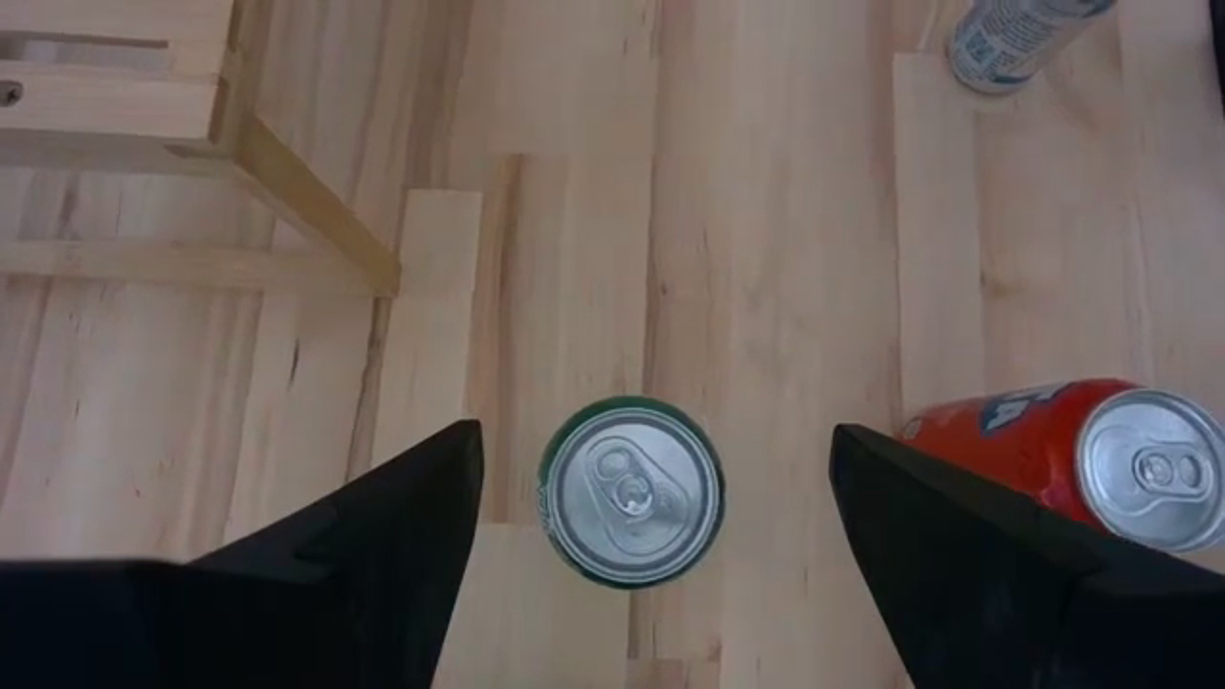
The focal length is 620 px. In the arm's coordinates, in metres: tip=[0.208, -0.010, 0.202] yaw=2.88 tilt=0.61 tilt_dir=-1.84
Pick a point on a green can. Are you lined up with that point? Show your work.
Green can: at (628, 490)
Spot straight below the gripper: (648, 484)
Error right in the image: about -0.007 m
Error up in the image: about -0.003 m
Image right, in the arm's axes = (cos(yaw), sin(yaw)) = (cos(2.88), sin(2.88)) = (-0.966, 0.259)
Image up, in the arm's axes = (-sin(yaw), cos(yaw)) = (-0.259, -0.966)
Move = error right * image right + error up * image up = -0.007 * (-0.966, 0.259) + (-0.003) * (-0.259, -0.966) = (0.008, 0.001) m
Target = tip + move = (0.208, -0.010) + (0.008, 0.001) = (0.216, -0.009) m
Distance to move = sqrt(0.008^2 + 0.001^2) = 0.008 m
Lined up (within 0.02 m)? 0.008 < 0.02, so yes
